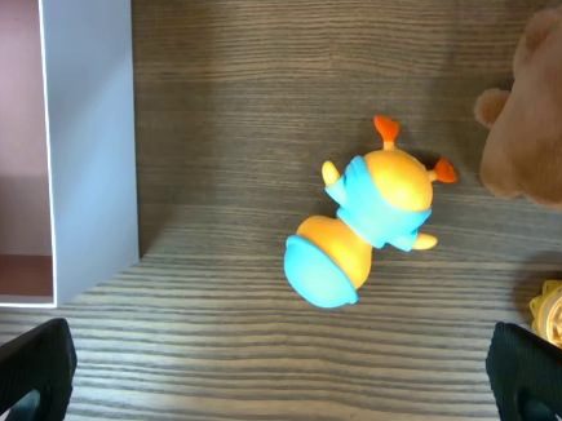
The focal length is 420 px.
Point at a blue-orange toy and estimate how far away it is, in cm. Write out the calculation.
Location: (381, 194)
Edge pixels: (291, 283), (422, 165)
Apparent size = sqrt((422 - 291)^2 + (283 - 165)^2) = 176 px
True size ≈ 10.1 cm
Distance from the camera = focal length * true size / apparent size = 420 * 10.1 / 176 = 24.1 cm
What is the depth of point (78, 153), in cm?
22.2
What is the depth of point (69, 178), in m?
0.213
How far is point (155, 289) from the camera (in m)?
0.297
